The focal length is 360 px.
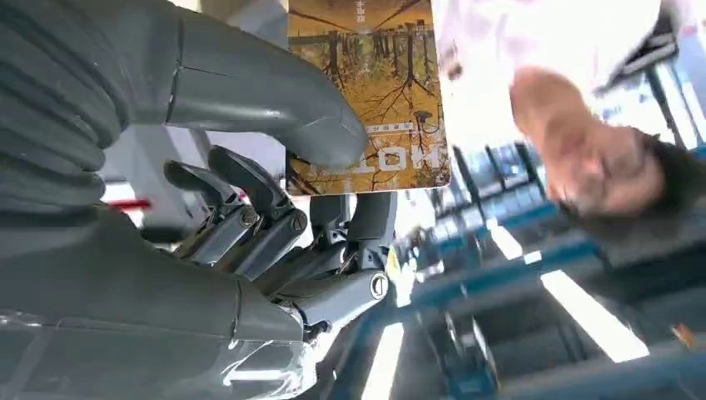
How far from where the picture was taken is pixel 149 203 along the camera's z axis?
1323mm
